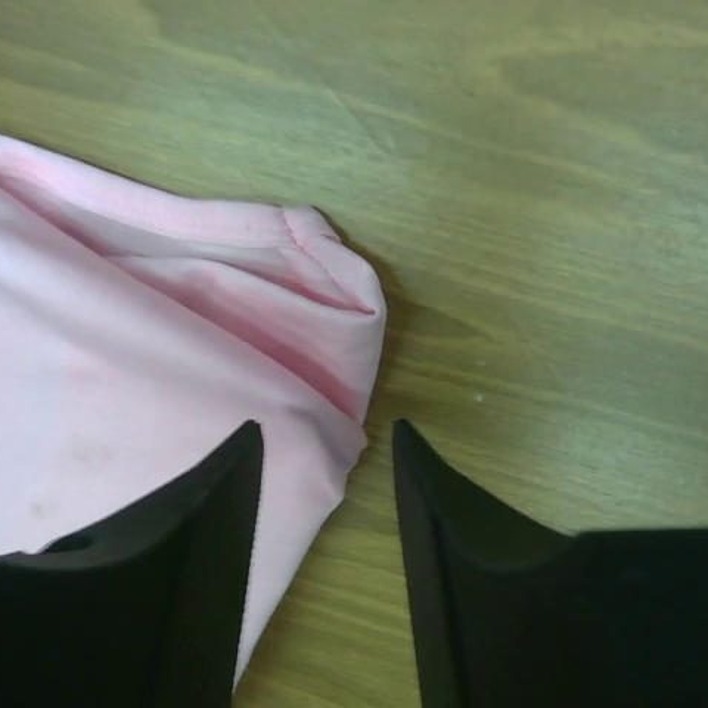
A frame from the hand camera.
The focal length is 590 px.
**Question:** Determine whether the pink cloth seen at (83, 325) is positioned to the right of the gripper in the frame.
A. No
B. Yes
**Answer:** A

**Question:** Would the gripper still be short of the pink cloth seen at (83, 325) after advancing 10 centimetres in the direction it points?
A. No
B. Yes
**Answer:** A

